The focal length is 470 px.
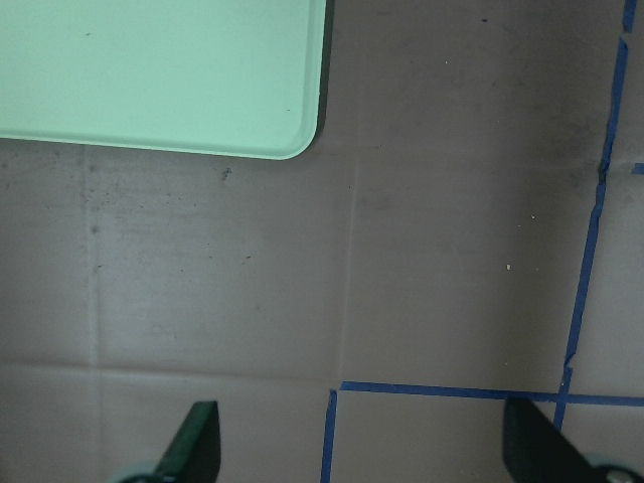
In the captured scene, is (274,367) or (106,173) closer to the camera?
(106,173)

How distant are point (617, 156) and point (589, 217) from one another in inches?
2.42

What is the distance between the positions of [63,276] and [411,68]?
0.385m

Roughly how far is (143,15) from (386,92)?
0.736 ft

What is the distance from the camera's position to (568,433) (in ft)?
1.610

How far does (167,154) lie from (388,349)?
11.28 inches

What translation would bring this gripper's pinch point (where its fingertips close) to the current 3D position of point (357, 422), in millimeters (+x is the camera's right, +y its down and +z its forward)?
(20, 132, 327)

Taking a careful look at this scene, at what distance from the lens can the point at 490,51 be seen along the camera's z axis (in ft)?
1.361

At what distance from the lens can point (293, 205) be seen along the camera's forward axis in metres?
0.441

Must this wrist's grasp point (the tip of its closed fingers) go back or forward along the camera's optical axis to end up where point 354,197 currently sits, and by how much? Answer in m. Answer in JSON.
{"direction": "forward", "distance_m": 0.280}

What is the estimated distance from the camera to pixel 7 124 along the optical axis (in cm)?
42.3

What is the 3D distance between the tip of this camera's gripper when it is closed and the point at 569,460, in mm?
68

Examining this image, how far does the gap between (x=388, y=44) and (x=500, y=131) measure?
0.423ft

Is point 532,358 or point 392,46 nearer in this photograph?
point 392,46

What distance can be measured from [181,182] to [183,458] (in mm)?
357

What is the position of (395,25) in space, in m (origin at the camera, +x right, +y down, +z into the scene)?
(0.060, -0.188, 0.411)

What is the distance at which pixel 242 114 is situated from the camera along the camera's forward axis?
1.391ft

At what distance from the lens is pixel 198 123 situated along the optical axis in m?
0.425

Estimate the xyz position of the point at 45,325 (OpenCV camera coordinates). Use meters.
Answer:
(-0.283, 0.087, 0.464)

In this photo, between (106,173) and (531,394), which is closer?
(106,173)

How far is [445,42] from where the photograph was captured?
1.356 ft

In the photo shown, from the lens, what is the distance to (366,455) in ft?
1.621

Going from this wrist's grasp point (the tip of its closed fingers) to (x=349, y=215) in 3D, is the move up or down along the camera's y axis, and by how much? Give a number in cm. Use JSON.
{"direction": "up", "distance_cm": 8.1}

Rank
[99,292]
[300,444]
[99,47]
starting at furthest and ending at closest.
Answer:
1. [300,444]
2. [99,292]
3. [99,47]

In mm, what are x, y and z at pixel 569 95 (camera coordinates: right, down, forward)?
(219, -130, 422)

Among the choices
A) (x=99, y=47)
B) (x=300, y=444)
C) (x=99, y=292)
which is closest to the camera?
(x=99, y=47)

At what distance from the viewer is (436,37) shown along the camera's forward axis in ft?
1.353
